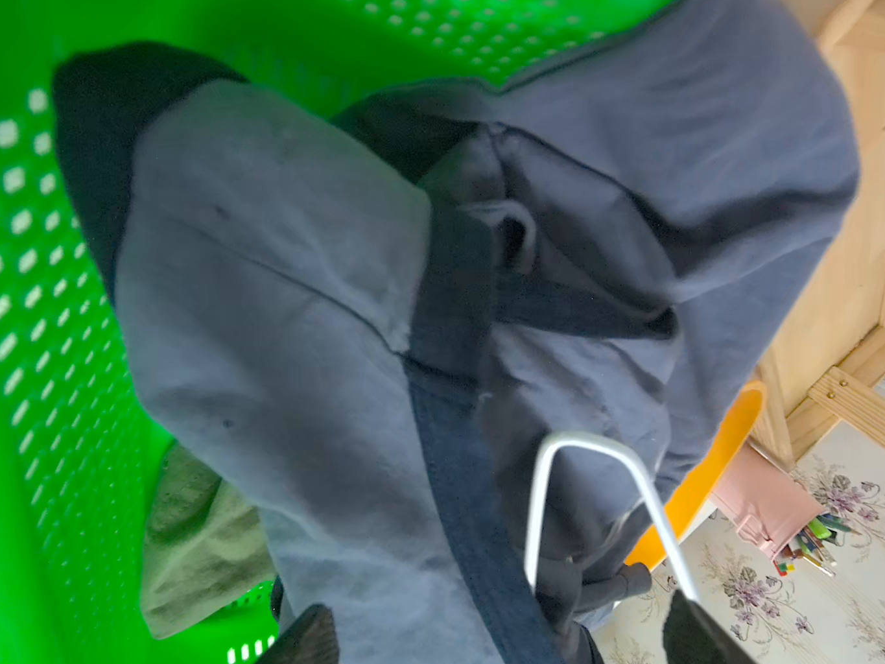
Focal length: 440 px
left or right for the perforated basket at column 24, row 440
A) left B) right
A)
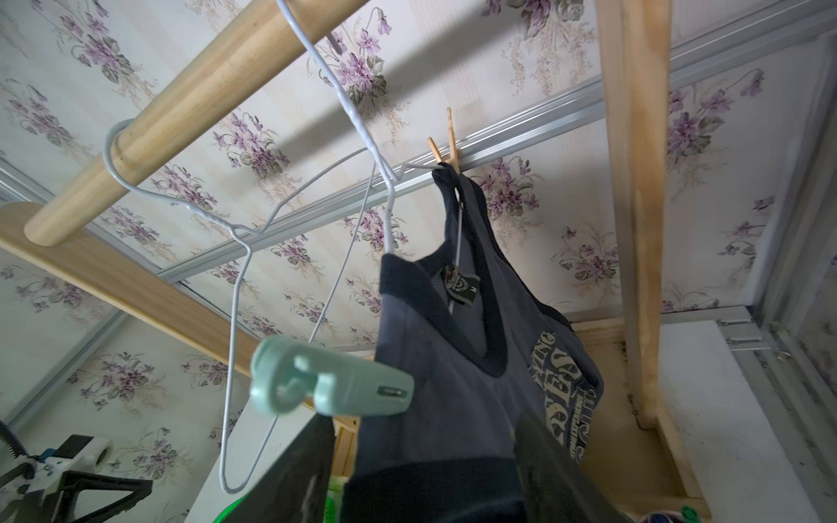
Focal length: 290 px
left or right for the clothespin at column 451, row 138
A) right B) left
A)
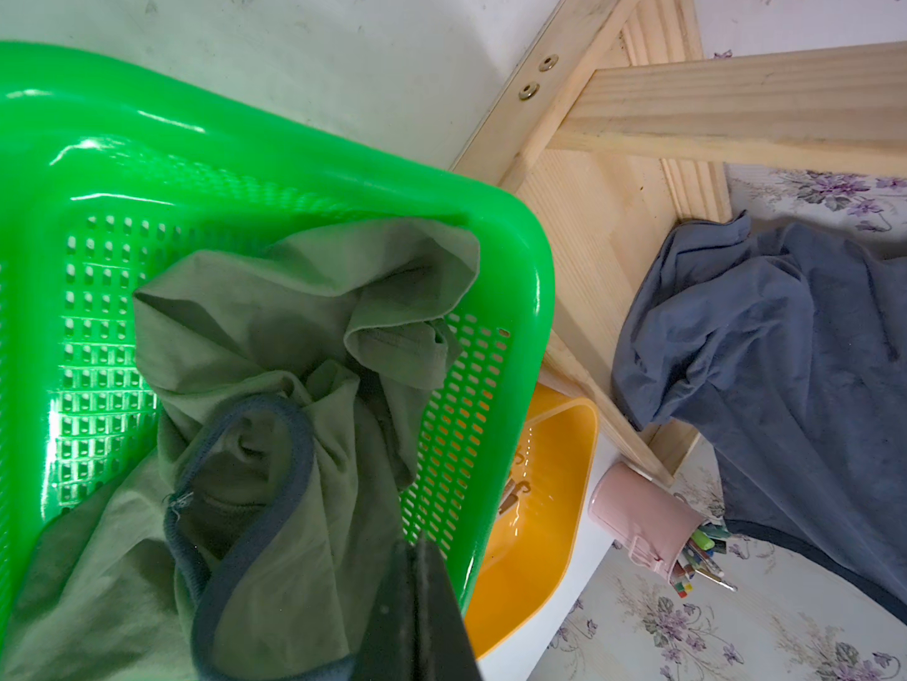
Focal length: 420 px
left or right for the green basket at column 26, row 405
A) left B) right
A)
